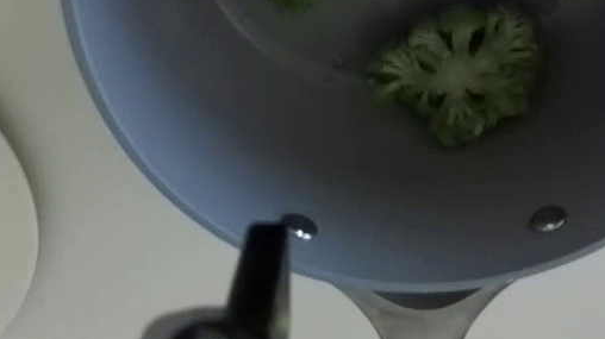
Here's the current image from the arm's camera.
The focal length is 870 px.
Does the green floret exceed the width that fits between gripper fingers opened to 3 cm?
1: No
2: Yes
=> 2
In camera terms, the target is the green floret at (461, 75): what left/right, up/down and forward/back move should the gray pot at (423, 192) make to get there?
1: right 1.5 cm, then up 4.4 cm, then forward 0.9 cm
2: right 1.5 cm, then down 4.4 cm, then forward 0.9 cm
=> 1
